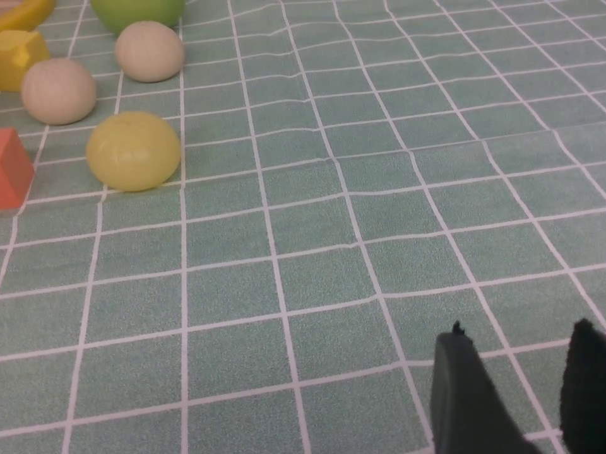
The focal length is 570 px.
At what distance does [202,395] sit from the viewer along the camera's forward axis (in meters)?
0.241

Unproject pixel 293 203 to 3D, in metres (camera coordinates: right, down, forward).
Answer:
(-0.005, -0.013, 0.332)

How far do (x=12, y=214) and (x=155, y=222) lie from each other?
91 millimetres

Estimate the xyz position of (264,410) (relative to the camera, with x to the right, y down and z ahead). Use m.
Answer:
(-0.016, 0.075, 0.233)

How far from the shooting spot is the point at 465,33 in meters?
0.485

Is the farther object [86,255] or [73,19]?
[73,19]

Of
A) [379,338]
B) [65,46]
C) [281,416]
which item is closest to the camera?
[281,416]

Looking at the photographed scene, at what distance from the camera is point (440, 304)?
268mm

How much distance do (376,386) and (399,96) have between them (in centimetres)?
24.2

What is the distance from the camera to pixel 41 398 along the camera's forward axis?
24.5 cm

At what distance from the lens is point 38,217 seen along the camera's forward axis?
0.339 m

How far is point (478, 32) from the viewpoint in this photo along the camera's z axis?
1.588 feet

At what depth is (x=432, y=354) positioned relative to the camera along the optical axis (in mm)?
246

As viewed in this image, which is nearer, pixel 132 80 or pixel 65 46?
pixel 132 80

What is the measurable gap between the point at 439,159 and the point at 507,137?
0.165 ft

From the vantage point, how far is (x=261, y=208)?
331 mm

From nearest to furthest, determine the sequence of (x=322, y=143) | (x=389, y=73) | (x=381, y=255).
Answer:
(x=381, y=255) < (x=322, y=143) < (x=389, y=73)

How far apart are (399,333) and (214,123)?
21.8cm

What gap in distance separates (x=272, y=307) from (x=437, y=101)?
214 millimetres

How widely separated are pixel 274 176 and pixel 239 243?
0.061 m

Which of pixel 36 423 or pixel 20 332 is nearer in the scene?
pixel 36 423

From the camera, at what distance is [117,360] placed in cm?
25.7

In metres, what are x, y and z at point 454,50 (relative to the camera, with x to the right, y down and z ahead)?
(0.121, -0.142, 0.465)
